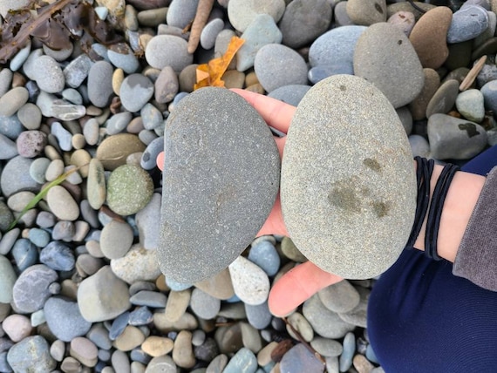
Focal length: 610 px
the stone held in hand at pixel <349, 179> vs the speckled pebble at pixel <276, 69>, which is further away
the speckled pebble

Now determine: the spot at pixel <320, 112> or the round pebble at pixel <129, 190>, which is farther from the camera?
the round pebble at pixel <129, 190>

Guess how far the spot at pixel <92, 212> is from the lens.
~0.548 meters

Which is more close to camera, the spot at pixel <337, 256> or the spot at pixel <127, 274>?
the spot at pixel <337, 256>

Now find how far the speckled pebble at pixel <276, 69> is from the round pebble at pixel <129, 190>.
~0.165 meters

